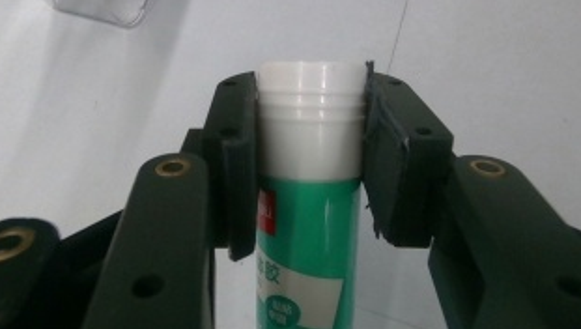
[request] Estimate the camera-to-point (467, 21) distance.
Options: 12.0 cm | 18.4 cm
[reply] 18.4 cm
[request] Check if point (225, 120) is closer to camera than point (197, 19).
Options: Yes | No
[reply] Yes
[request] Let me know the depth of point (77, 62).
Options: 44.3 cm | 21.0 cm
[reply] 21.0 cm
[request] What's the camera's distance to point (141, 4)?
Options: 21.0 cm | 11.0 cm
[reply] 21.0 cm
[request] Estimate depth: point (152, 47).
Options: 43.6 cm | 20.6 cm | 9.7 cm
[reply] 20.6 cm
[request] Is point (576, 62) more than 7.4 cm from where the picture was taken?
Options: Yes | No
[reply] Yes
